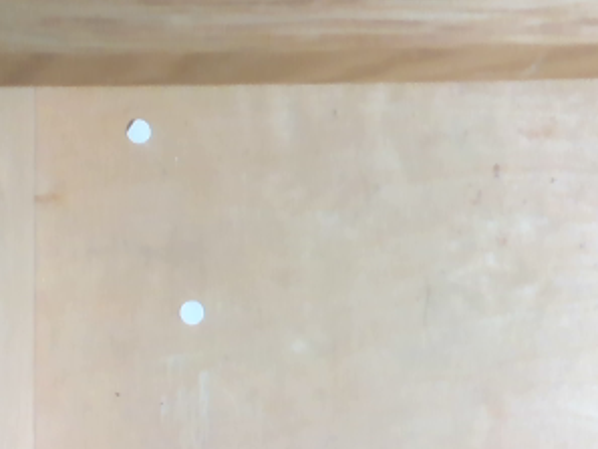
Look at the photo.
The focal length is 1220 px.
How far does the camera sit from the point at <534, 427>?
37.0 cm
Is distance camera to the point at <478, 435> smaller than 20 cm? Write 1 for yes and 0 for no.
0
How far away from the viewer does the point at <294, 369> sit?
36.9 cm
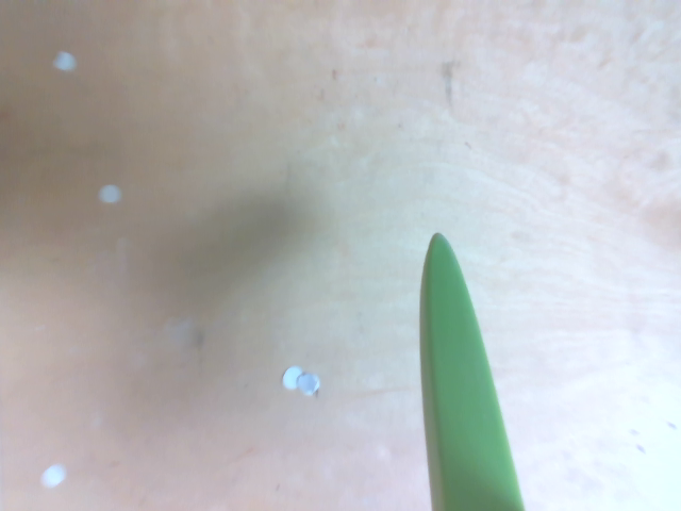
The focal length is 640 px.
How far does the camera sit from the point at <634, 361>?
28.4 cm
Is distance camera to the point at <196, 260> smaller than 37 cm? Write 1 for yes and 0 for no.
1
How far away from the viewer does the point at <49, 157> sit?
24.7 cm
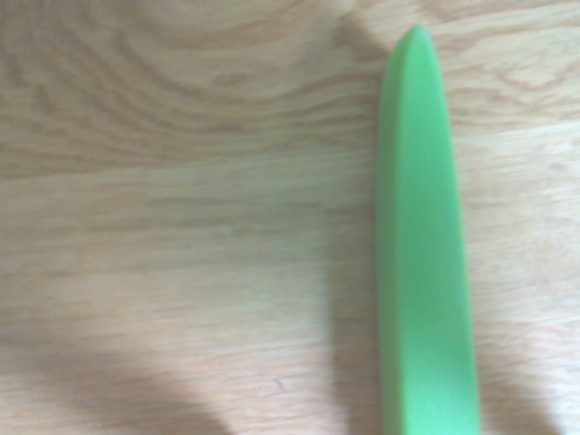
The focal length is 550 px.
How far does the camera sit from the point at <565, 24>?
14.6 cm
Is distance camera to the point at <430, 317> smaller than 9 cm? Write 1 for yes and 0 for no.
0
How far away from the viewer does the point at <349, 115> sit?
14.5 cm
